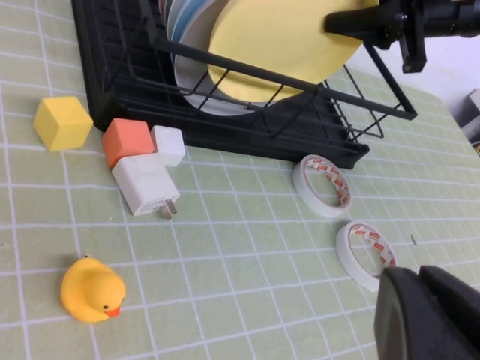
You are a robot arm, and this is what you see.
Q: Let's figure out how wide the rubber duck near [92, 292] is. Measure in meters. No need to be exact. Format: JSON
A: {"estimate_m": 0.05}
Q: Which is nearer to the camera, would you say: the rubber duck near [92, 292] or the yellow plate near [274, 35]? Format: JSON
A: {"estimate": "rubber duck"}
